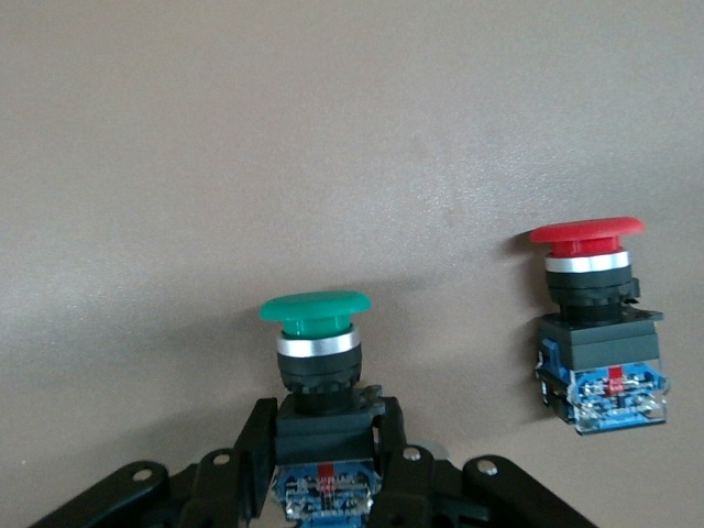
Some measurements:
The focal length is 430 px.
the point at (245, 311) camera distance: 17.9 centimeters.
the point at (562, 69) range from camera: 17.9 centimeters.
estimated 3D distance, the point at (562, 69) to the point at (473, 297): 10.4 centimeters.
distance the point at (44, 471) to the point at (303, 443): 12.6 centimeters.
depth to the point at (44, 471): 17.9 centimeters.
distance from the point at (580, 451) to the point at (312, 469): 12.0 centimeters.
